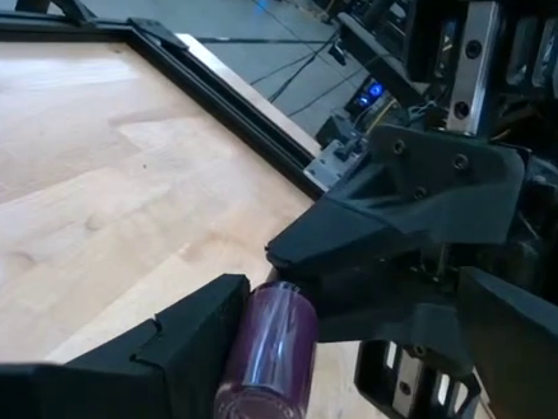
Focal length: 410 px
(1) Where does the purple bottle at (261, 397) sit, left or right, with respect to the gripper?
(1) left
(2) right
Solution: 1
